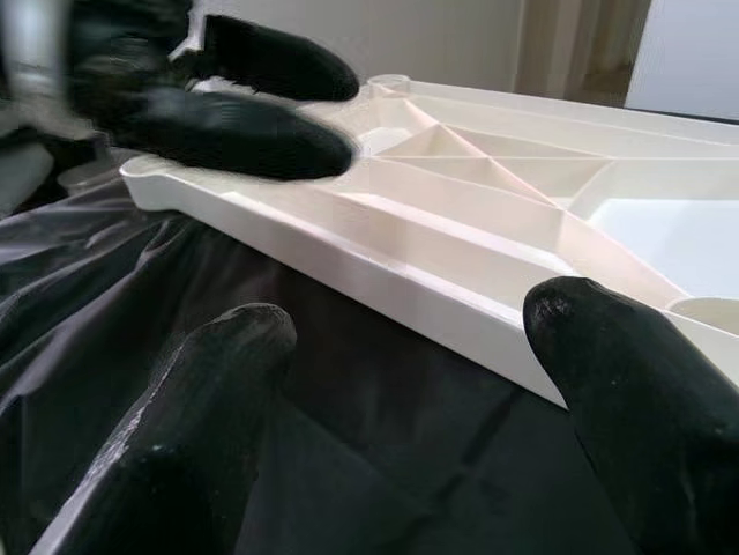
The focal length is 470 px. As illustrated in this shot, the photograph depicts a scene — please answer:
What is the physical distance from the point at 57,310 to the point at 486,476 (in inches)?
10.10

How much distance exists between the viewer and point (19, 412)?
0.220m

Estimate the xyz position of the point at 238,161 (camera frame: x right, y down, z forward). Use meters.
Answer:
(-0.034, -0.028, 0.120)

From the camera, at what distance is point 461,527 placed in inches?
6.32

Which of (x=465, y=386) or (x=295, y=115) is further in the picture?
(x=465, y=386)

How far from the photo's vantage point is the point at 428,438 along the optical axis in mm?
188

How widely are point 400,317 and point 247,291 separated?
3.83 inches

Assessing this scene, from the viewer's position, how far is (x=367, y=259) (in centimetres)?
21.6

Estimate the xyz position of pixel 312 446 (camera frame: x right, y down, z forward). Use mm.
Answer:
(-23, 71, 190)

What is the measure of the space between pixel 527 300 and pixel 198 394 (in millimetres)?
71

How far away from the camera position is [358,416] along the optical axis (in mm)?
198

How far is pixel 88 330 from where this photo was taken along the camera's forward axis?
0.839 feet

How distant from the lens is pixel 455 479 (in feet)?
0.574

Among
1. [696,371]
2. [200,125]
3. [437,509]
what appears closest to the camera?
[696,371]

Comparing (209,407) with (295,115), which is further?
(295,115)

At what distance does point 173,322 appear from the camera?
26.2 centimetres

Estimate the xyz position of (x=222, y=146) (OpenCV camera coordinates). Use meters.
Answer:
(-0.037, -0.032, 0.119)

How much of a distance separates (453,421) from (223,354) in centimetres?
14.1

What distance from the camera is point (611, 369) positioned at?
71 mm

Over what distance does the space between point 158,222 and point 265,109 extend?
255 mm

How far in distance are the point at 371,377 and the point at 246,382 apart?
143 millimetres

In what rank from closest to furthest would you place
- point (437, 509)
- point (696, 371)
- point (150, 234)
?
1. point (696, 371)
2. point (437, 509)
3. point (150, 234)
